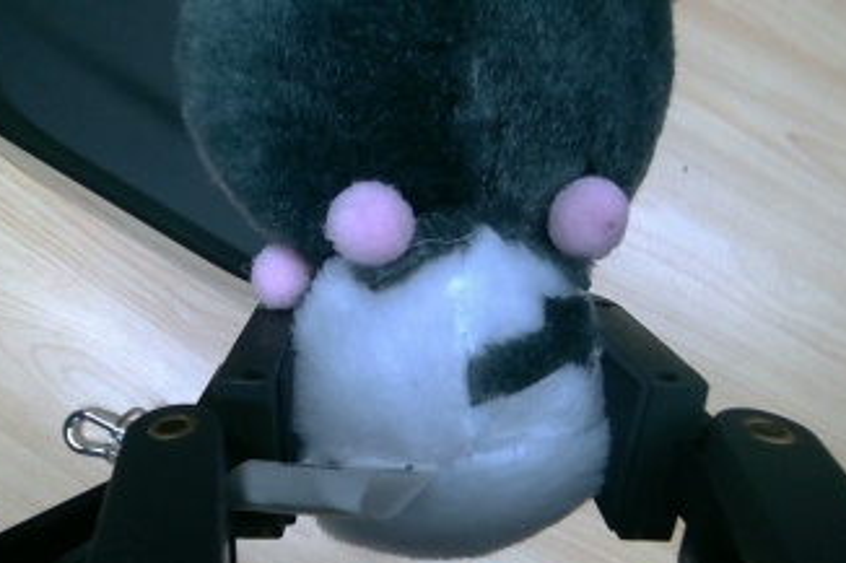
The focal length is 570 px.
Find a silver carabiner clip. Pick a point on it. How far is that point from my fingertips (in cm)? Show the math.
Where the fingertips would meet: at (430, 344), depth ≈ 11.2 cm
Silver carabiner clip: at (102, 447), depth ≈ 29.1 cm
Ahead = object depth - fingertip depth = 29.1 - 11.2 = 17.9 cm
Right of the fingertips ≈ -15.6 cm
Down from the fingertips ≈ 6.4 cm
Straight-line distance = √(ahead² + right² + down²) = √(17.9² + (-15.6)² + 6.4²) = 24.6 cm
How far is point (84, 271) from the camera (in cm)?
29.6
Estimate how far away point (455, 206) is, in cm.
7.5
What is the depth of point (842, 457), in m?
0.270
